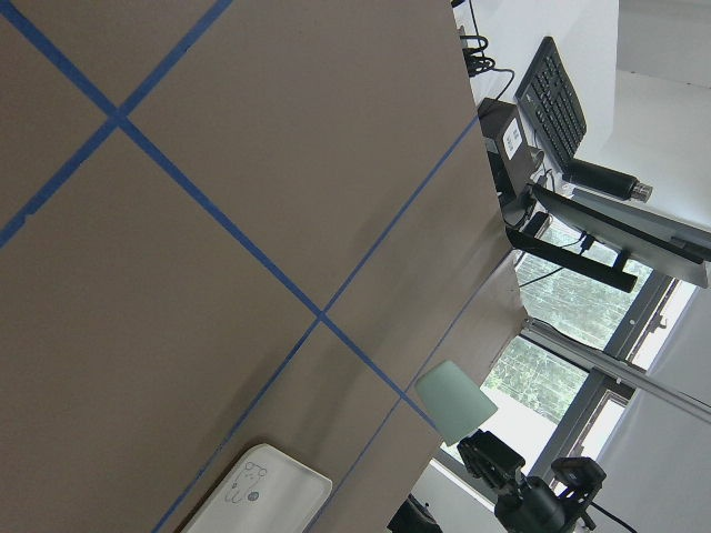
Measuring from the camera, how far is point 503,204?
1.129m

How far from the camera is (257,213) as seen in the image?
1.855ft

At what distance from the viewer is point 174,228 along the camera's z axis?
498 mm

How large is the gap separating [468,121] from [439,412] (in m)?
0.439

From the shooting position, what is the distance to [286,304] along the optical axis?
666 millimetres

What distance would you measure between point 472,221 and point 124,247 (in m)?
0.648

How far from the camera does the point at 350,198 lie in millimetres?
671

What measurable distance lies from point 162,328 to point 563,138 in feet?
3.623

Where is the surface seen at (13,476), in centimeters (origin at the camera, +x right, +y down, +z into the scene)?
(-32.2, 19.6, 48.3)

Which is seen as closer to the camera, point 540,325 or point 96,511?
point 96,511

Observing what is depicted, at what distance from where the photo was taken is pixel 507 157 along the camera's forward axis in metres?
1.023

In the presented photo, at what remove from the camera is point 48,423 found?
1.596 ft

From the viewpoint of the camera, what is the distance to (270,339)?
673mm

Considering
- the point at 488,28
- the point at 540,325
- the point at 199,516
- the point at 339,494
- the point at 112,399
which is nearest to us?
the point at 112,399

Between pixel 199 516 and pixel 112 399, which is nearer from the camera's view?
pixel 112 399

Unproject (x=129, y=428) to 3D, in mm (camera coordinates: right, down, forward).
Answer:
(-247, 174, 562)

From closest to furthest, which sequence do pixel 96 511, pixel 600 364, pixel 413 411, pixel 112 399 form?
pixel 112 399, pixel 96 511, pixel 413 411, pixel 600 364

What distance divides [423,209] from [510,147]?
1.044 feet

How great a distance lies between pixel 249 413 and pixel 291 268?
8.61 inches

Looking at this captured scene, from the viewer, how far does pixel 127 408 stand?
548mm

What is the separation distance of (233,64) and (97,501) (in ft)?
1.608

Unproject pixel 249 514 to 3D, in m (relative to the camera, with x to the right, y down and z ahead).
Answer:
(-0.167, 0.387, 0.809)

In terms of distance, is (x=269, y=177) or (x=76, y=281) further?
(x=269, y=177)
